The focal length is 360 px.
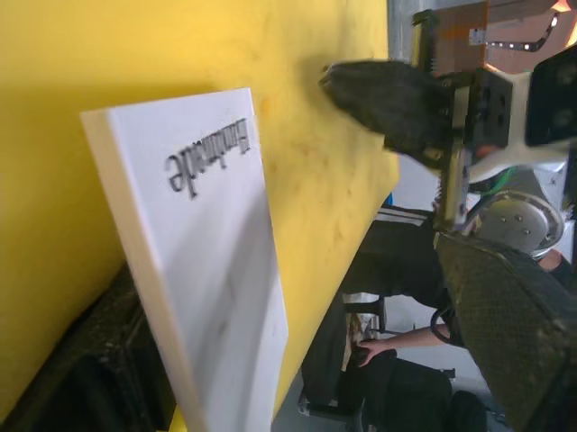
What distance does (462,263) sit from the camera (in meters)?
0.088

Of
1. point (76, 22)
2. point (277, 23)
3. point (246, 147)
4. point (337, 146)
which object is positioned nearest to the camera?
point (76, 22)

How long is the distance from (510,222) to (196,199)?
0.244m

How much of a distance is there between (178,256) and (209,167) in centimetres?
1.8

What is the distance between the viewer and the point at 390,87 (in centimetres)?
15.2

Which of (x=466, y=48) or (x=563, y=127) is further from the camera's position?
(x=466, y=48)

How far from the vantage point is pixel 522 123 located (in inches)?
6.60

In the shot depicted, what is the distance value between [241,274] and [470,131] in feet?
0.444

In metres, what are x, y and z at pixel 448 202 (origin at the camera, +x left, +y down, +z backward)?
(-0.077, -0.005, -0.169)

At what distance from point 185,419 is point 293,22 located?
0.137 metres

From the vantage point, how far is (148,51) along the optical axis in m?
0.076

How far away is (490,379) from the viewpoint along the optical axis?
0.245 ft

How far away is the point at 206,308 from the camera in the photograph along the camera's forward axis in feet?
0.204

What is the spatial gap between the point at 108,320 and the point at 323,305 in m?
0.145

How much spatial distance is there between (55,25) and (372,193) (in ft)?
0.831

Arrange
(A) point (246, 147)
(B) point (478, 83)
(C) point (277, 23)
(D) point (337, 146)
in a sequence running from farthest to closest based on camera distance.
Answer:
(D) point (337, 146), (B) point (478, 83), (C) point (277, 23), (A) point (246, 147)

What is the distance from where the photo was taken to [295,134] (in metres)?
0.145

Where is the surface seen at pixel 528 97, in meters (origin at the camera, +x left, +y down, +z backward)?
(-0.114, -0.054, -0.166)

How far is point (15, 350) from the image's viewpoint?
57 mm

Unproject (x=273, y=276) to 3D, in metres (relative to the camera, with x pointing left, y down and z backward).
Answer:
(0.004, 0.019, -0.108)

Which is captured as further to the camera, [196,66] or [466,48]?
[466,48]

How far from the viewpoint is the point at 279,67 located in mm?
131
